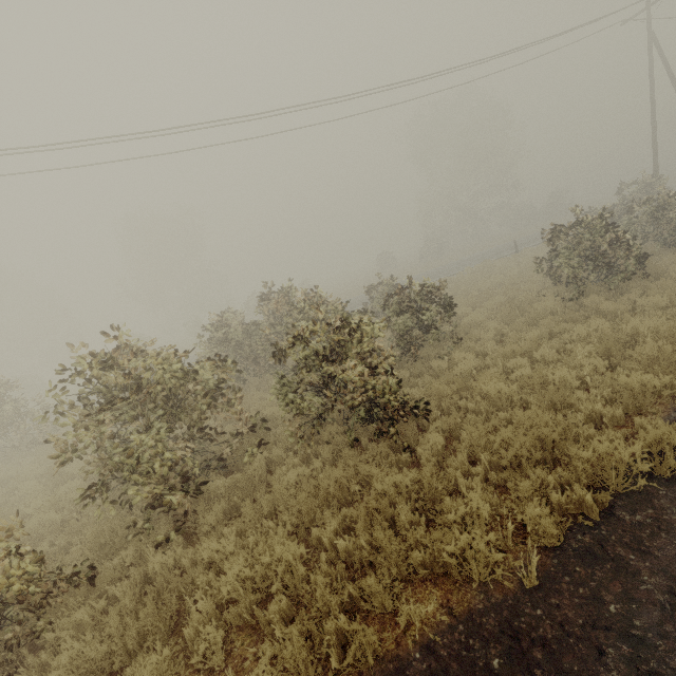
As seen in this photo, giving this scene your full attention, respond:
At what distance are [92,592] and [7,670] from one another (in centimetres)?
113

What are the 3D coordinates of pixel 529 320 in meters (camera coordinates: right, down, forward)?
(5.95, -0.54, 10.48)

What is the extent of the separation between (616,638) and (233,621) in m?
4.08

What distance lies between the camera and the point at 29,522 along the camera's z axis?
789 cm

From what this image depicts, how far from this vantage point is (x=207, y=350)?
1287 centimetres

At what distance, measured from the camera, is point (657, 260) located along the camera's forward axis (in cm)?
1194

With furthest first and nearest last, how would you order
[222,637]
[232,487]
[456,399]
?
[456,399], [232,487], [222,637]

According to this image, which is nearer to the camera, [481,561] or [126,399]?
[481,561]

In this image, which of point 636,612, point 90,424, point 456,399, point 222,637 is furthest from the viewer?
point 456,399

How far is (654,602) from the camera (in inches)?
126

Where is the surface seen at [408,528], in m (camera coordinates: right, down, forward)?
(0.93, 2.53, 4.48)

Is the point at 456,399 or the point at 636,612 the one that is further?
the point at 456,399

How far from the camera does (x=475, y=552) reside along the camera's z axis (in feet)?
13.7

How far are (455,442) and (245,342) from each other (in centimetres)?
919

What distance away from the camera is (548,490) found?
425 cm

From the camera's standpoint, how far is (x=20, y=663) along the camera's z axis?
474cm

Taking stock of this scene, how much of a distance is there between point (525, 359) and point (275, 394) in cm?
571

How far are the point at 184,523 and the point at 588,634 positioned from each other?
6.10 m

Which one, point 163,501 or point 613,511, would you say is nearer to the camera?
point 613,511

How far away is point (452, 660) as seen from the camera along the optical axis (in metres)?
3.24

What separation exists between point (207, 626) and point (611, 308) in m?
10.8
